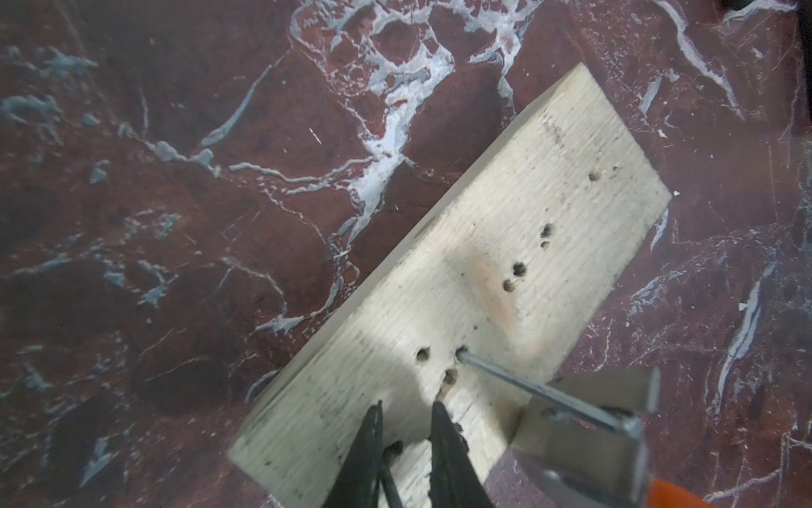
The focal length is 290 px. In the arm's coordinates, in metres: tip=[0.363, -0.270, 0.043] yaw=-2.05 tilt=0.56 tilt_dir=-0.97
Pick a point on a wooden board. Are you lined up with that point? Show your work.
Wooden board: at (565, 182)
Spot straight below the gripper: (402, 407)
Error right in the image ≈ 0.074 m
Error up in the image ≈ 0.079 m
Image right, in the arm's axes = (cos(yaw), sin(yaw)) = (cos(-2.05), sin(-2.05)) = (-0.461, -0.887)
Image up, in the arm's axes = (-sin(yaw), cos(yaw)) = (0.887, -0.461)
Move = error right × image right + error up × image up = 0.074 × (-0.461, -0.887) + 0.079 × (0.887, -0.461) = (0.036, -0.102) m
New position = tip + move = (0.363, -0.270) + (0.036, -0.102) = (0.399, -0.372) m
Length of the move = √(0.036² + (-0.102)²) = 0.108 m
Lined up (within 0.02 m)? 0.108 ≥ 0.02, so no
